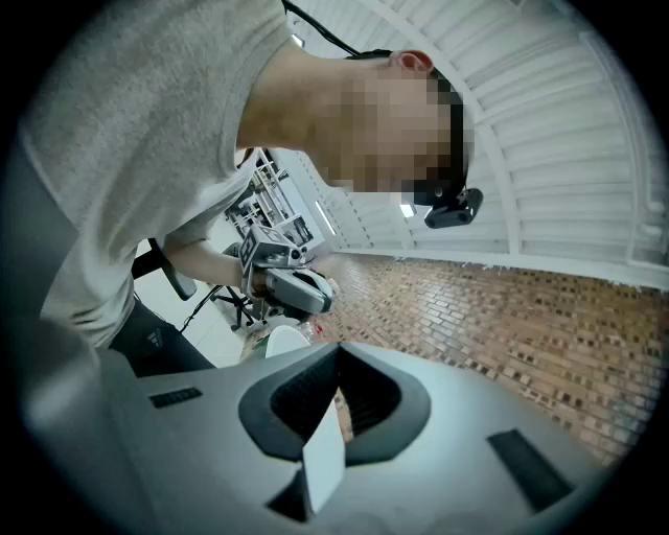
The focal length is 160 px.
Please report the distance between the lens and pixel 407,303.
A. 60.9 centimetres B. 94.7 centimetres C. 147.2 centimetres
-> C
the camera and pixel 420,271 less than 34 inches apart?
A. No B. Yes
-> A
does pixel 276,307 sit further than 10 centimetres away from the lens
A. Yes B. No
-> A
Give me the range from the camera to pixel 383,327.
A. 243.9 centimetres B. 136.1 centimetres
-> B
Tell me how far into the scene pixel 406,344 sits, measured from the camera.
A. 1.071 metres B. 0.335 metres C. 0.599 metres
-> A
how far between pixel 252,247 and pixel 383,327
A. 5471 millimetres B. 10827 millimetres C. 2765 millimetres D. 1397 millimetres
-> D
